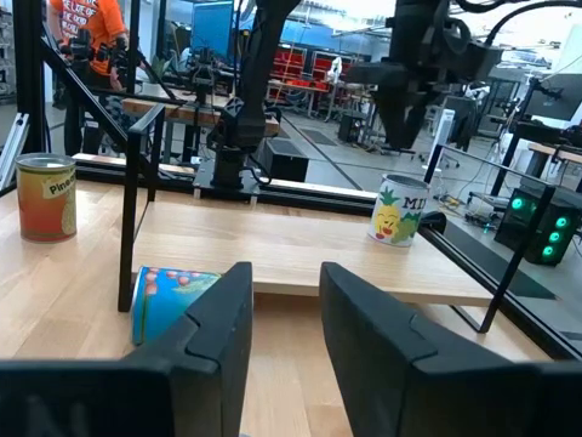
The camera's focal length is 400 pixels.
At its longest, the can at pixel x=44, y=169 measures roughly 11 cm.
